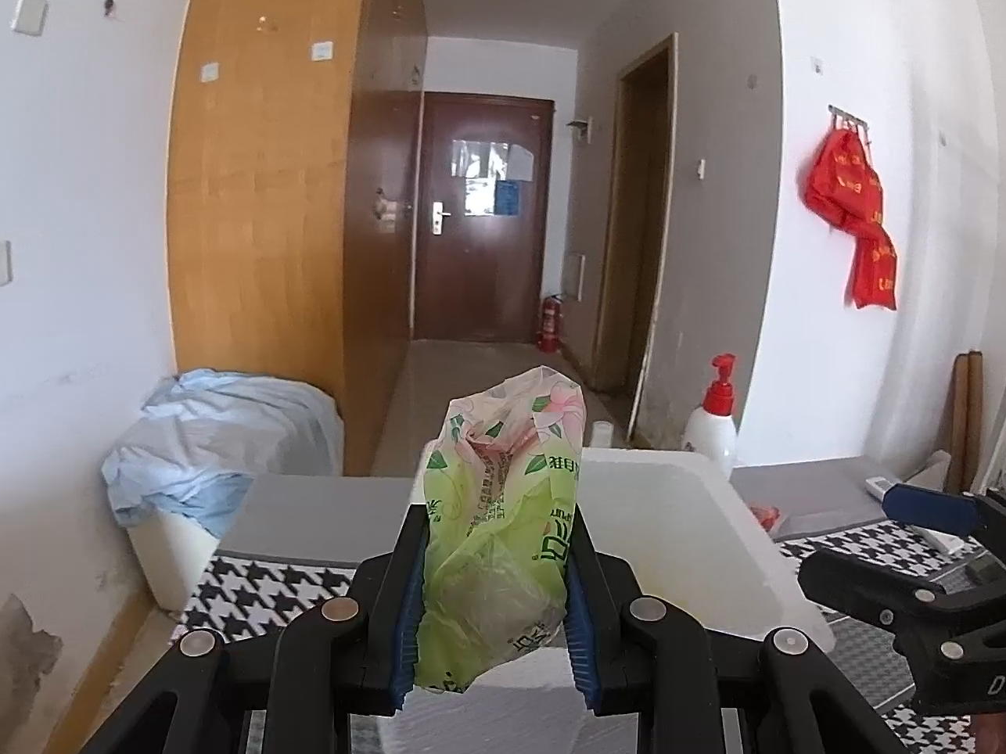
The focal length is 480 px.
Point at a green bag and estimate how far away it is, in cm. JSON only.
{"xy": [503, 461], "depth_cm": 11.4}
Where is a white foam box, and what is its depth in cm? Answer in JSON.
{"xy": [511, 751], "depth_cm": 14.5}
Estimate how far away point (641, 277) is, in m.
2.54
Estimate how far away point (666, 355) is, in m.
2.02
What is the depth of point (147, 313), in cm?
112.1
